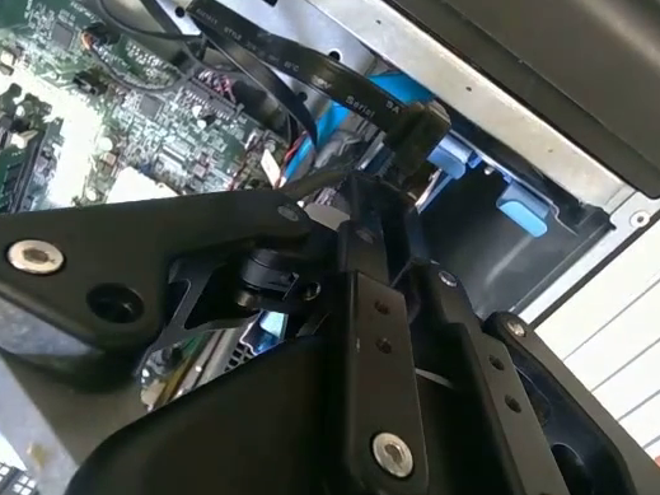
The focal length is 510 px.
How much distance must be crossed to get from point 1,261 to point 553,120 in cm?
12.3

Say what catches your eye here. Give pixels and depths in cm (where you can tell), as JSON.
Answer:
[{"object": "green motherboard", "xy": [94, 117], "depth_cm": 31.4}, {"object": "black flat disk wire", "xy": [323, 71]}]

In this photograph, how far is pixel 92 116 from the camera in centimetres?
31.4

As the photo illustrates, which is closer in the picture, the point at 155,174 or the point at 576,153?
the point at 576,153

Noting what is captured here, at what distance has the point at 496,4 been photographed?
116 millimetres

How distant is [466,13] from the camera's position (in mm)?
117

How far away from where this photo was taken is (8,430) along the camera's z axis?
0.07 metres

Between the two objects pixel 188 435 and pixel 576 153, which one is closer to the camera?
pixel 188 435

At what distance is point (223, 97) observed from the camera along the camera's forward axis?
0.961 ft

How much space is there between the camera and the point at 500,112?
0.423 ft

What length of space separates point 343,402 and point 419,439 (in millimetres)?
12

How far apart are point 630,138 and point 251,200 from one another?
0.10 m

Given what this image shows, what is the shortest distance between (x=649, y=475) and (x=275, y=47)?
11.8cm

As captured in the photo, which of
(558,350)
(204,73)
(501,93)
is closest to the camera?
(501,93)

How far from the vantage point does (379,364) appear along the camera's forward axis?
80 mm

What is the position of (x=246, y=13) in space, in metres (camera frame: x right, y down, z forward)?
(-0.033, -0.092, 0.195)

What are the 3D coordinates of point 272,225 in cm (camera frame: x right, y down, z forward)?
(-1.2, -0.5, 10.6)

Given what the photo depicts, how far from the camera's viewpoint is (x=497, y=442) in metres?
0.07
